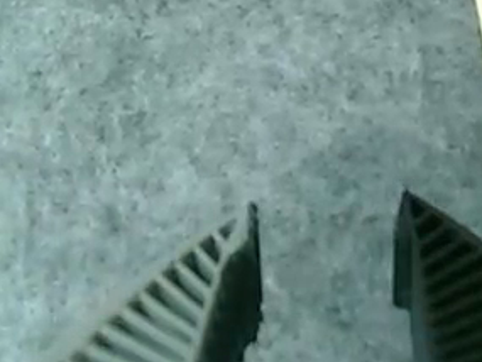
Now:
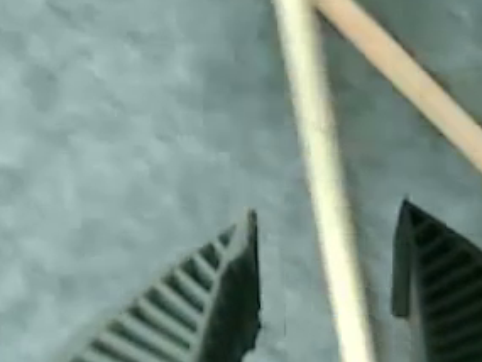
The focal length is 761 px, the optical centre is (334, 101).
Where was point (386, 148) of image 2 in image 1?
out of view
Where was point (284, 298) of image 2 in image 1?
out of view
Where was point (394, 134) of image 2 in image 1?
out of view
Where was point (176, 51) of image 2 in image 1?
out of view
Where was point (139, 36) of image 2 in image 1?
out of view
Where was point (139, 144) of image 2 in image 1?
out of view
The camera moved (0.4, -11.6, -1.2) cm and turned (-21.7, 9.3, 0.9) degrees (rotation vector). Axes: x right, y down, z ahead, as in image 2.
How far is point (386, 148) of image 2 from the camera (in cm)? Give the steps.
In image 1: out of view, so can't triangulate
Depth by eye ≈ 14.1 cm
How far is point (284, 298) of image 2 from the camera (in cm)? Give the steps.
In image 1: out of view, so can't triangulate
Depth by eye ≈ 14.5 cm
